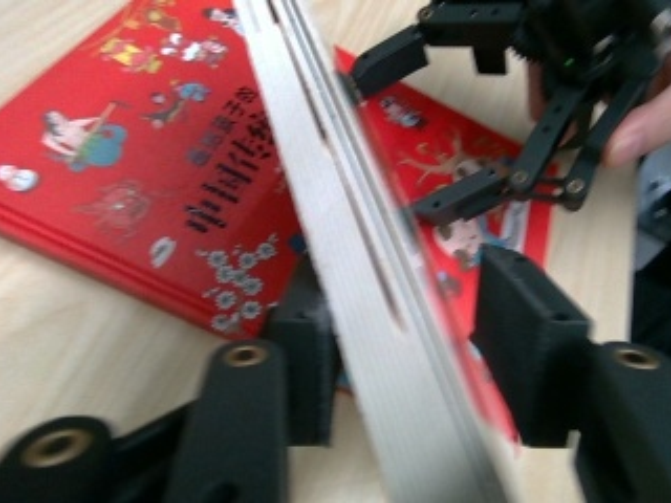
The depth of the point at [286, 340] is 7.5 cm.
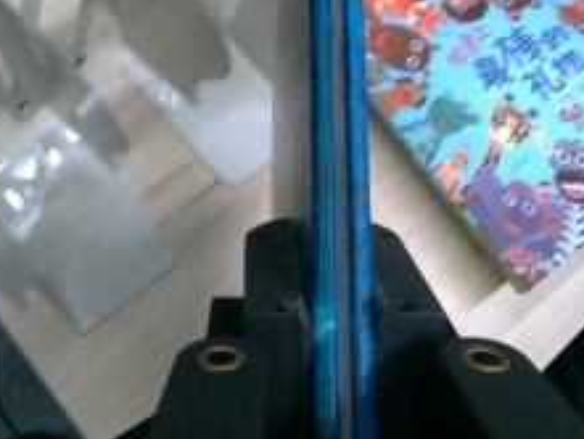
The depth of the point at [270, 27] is 40.9 cm.
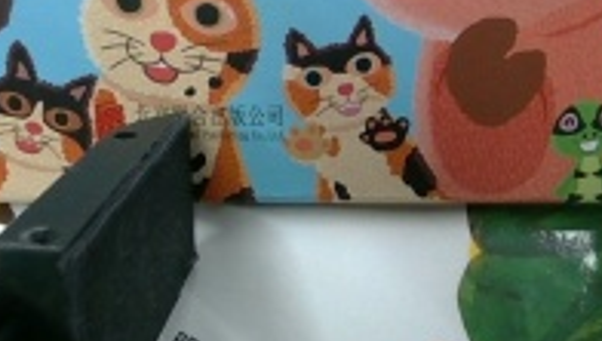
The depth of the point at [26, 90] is 8.9 cm.
